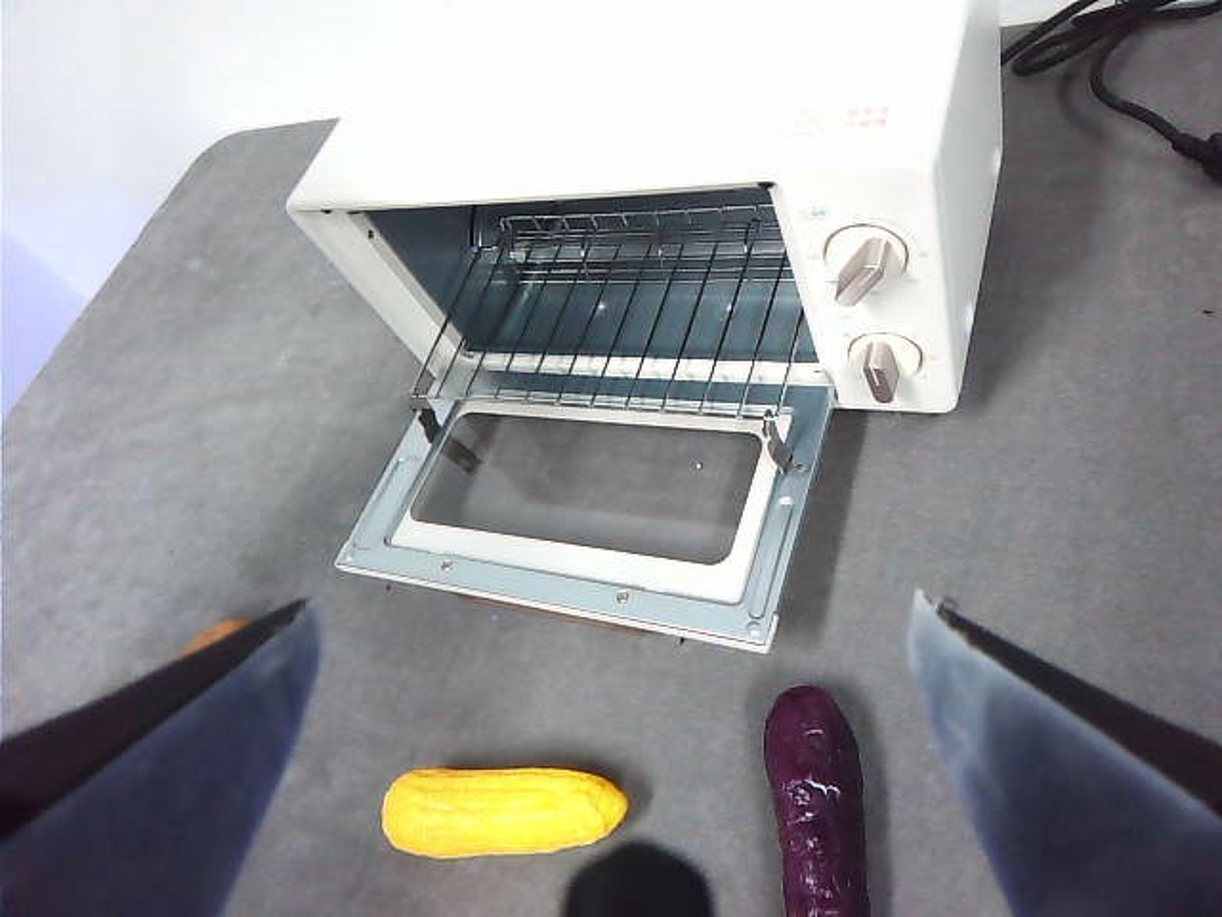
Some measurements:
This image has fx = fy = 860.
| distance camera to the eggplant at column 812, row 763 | 39 cm |
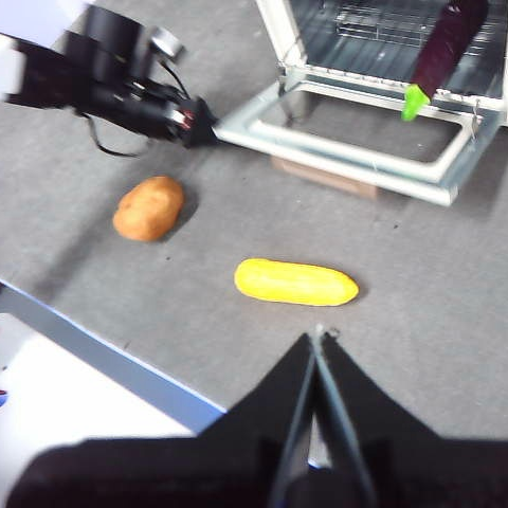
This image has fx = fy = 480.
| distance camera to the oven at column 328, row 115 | 64 cm |
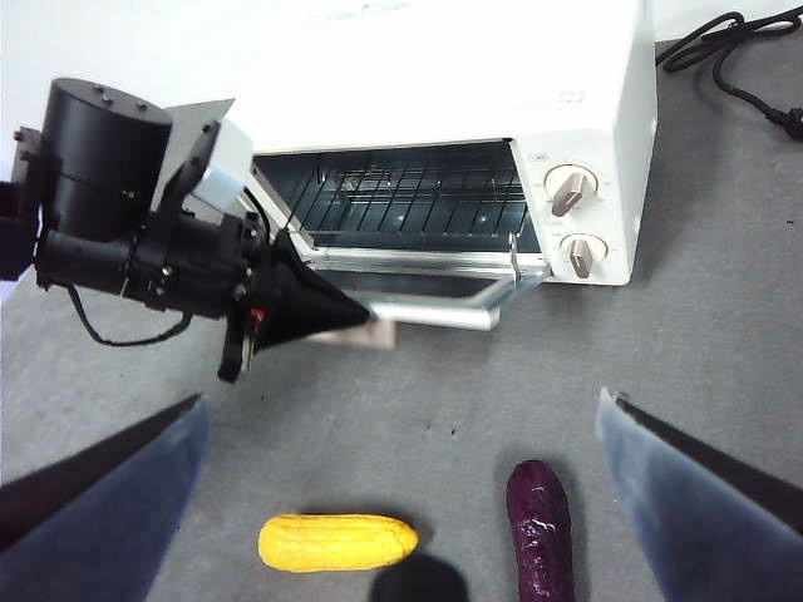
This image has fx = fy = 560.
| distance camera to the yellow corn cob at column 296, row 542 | 44 cm |
